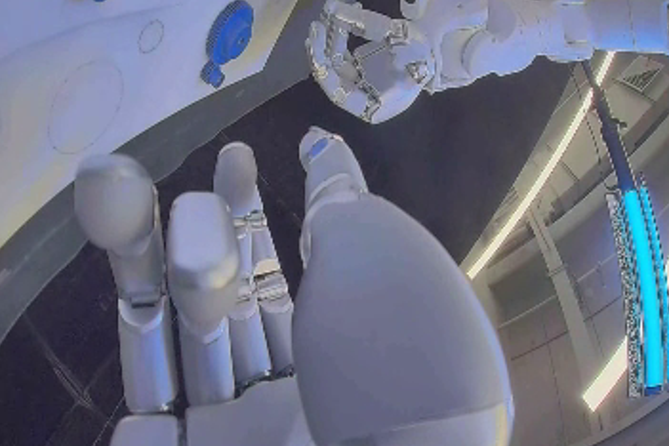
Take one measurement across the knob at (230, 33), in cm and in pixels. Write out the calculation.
Physical size ≈ 6.0 cm
Edges: (215, 64), (246, 3)
Apparent size = sqrt((246 - 215)^2 + (64 - 3)^2) = 68 px
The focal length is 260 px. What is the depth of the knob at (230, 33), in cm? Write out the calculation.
Depth = focal length * physical size / apparent size = 260 * 6.0 / 68 = 22.9 cm
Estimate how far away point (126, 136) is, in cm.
19.7
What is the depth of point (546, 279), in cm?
229.4
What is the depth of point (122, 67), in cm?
14.4
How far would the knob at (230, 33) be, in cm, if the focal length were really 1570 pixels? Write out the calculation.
Depth = focal length * physical size / apparent size = 1570 * 6.0 / 68 = 138.5 cm
